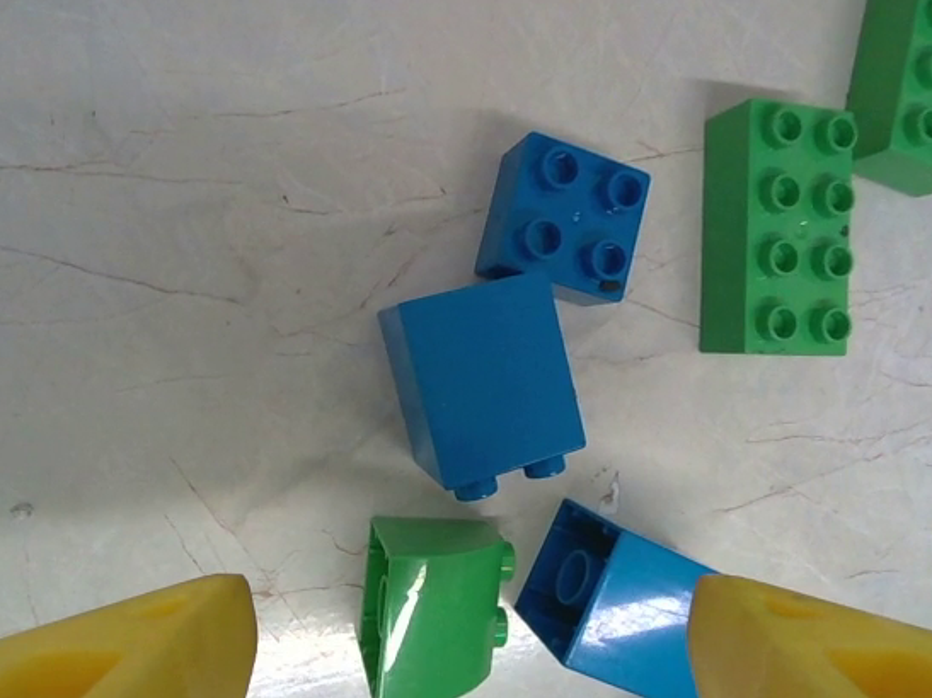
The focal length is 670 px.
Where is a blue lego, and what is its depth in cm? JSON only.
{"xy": [566, 213], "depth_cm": 15.1}
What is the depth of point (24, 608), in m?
0.141
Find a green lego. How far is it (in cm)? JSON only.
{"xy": [777, 157], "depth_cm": 16.6}
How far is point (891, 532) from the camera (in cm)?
20.2
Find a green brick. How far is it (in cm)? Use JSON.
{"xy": [433, 625], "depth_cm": 13.5}
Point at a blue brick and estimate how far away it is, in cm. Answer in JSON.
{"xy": [607, 595], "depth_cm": 14.2}
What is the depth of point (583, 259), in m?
0.150
